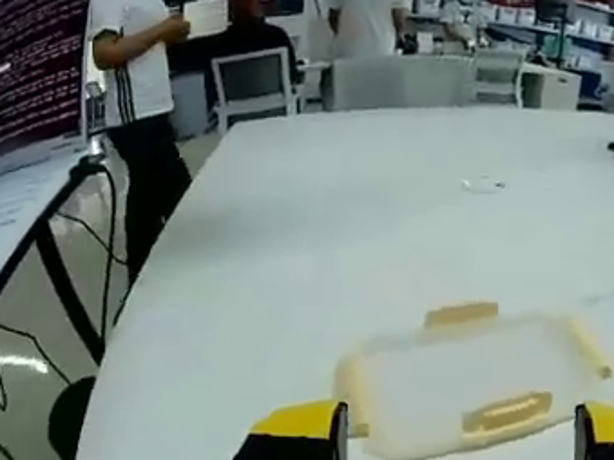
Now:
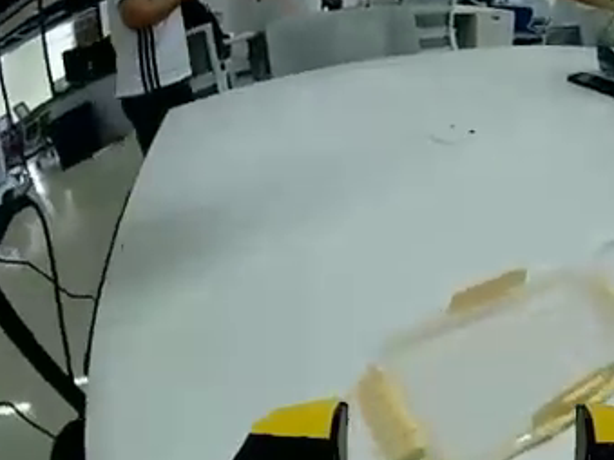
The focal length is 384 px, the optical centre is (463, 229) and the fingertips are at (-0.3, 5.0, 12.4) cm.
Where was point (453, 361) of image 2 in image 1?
[417, 367]
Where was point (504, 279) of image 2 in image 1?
[474, 308]
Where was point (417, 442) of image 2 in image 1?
[365, 421]
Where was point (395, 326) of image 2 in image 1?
[377, 332]
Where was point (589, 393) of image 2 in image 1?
[523, 413]
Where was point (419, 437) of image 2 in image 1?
[368, 418]
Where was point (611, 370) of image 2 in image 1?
[546, 397]
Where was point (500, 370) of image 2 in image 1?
[455, 382]
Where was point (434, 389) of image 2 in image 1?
[394, 386]
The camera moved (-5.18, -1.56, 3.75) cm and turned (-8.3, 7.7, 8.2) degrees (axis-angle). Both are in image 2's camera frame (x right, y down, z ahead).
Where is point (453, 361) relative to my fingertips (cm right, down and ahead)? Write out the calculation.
In image 1: (417, 367)
Lens distortion: small
With the camera's turn undone = (417, 367) rotated by (8.3, -7.7, -8.2) degrees = (383, 318)
Shift in x = 383 - 453 = -70 px
Pixels from centre = 383 - 463 = -80 px
Depth = (focal length * move right - pixels from centre * move ahead) / shift = (384 * (-5.18) - (-80) * 3.75) / (-70) = (-1989.12 - (-300)) / (-70) = -1689.12 / (-70) = 24.1 cm
Right of the camera ~ -0.6 cm
Down from the camera ~ 8.6 cm
From the fingertips = (right, down, depth) - fingertips = (-0.6, 8.6, 24.1) - (-0.3, 5.0, 12.4) = (-0.3, 3.6, 11.7) cm
Would the fingertips close on that exact spot? no
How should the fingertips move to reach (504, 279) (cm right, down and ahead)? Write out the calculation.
In image 1: (474, 308)
Lens distortion: small
With the camera's turn undone = (474, 308) rotated by (8.3, -7.7, -8.2) degrees = (430, 253)
Shift in x = 430 - 504 = -74 px
Pixels from centre = 430 - 463 = -33 px
Depth = (focal length * move right - pixels from centre * move ahead) / shift = (384 * (-5.18) - (-33) * 3.75) / (-74) = (-1989.12 - (-123.75)) / (-74) = -1865.37 / (-74) = 25.2 cm
Right of the camera = (x - centre x) * depth / focal length = (504 - 463) * 25.2 / 384 = 2.7 cm
Down from the camera = (y - centre y) * depth / focal length = (279 - 229) * 25.2 / 384 = 3.3 cm
From the fingertips = (right, down, depth) - fingertips = (2.7, 3.3, 25.2) - (-0.3, 5.0, 12.4) = (3.0, -1.7, 12.8) cm
Would the fingertips close on that exact spot? no
